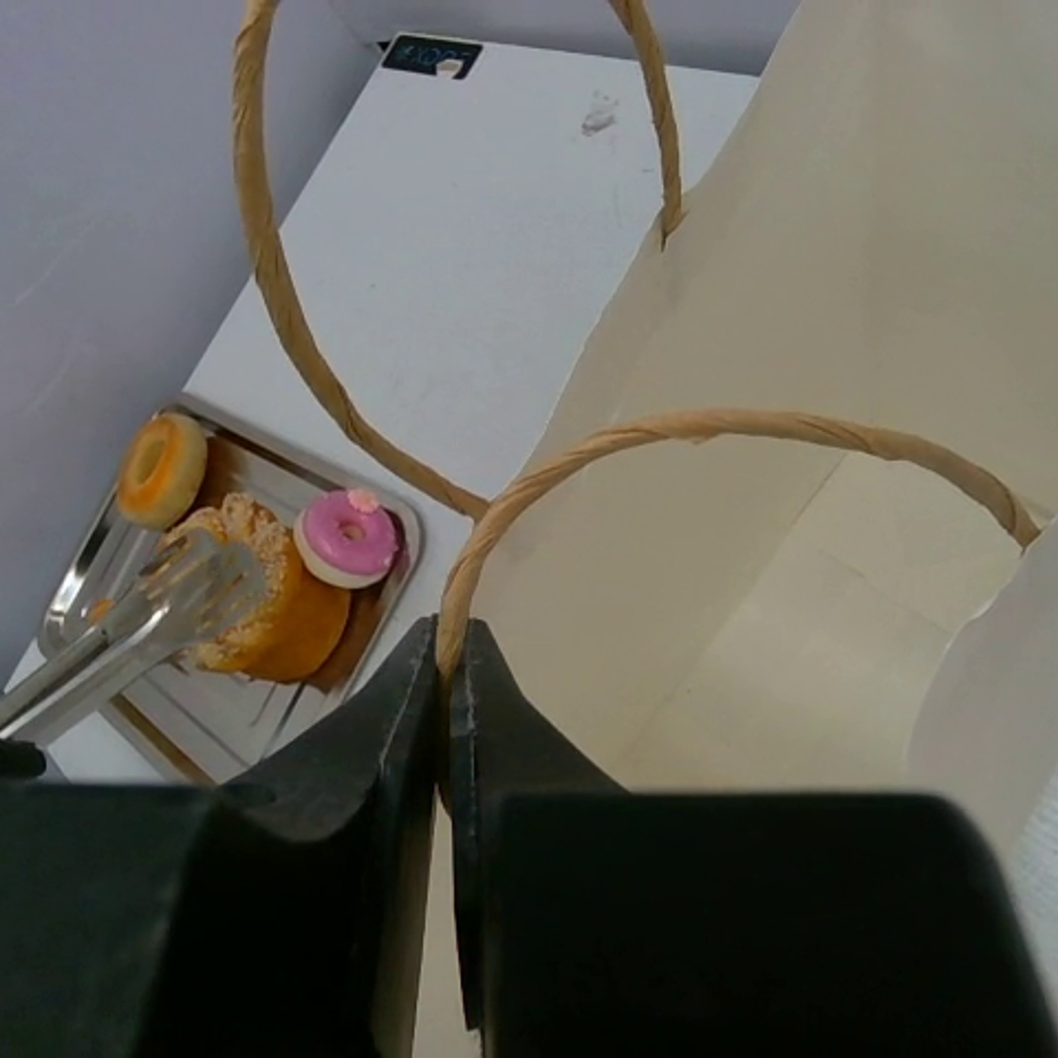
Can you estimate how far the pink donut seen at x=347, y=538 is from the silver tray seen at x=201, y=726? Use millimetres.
200 millimetres
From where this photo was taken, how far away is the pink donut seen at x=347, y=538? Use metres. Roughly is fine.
That's 0.57 metres.
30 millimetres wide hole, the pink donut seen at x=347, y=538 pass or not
no
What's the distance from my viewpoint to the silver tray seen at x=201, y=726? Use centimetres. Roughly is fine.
I'd say 64 centimetres.
